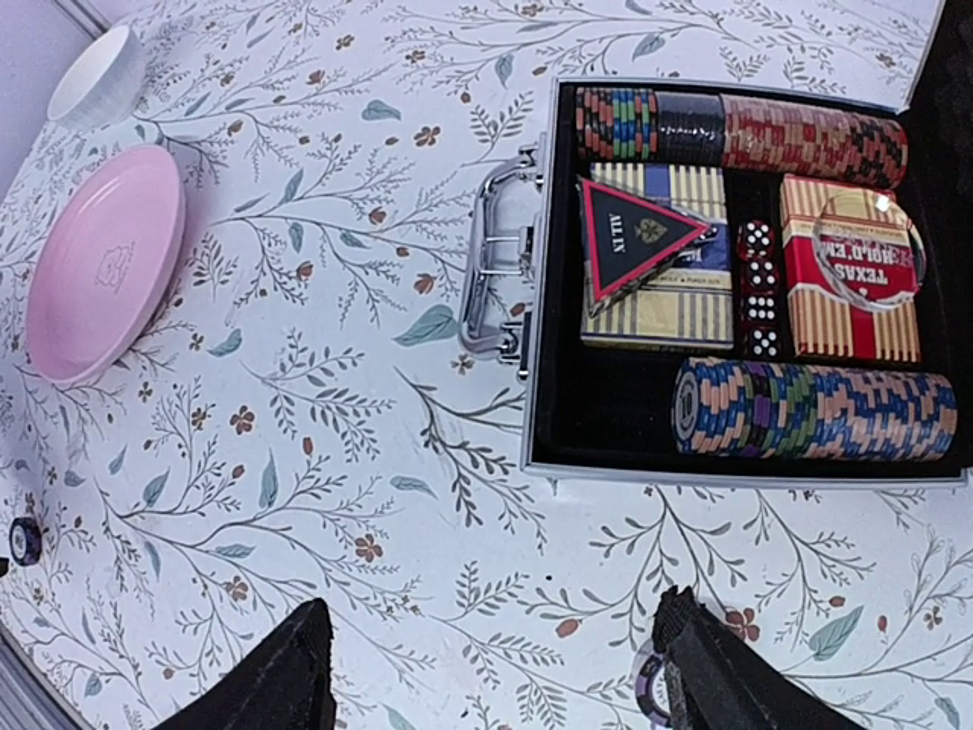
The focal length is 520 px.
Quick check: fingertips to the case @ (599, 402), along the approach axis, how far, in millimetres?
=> I'd say 126 mm.
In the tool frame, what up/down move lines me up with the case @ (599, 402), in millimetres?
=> You'd move 20 mm down.
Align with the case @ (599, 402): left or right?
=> The answer is right.
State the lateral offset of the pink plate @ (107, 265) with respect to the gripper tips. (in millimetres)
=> Probably 302 mm to the left.
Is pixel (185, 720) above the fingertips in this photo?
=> No.
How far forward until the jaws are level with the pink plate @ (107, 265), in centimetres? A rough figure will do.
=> Around 27 cm forward.
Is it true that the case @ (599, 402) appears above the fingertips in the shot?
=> Yes.
